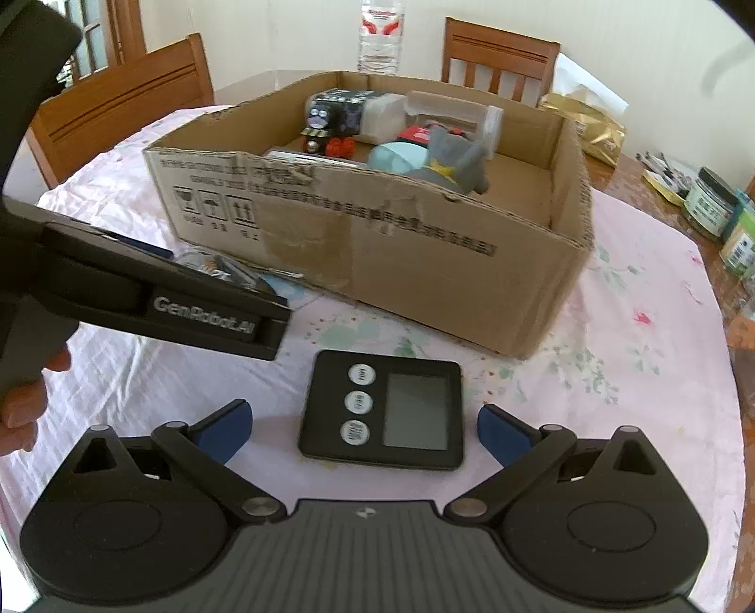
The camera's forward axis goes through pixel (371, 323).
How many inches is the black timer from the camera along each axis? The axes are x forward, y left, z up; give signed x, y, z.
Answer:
(5.7, -0.1, -1.4)
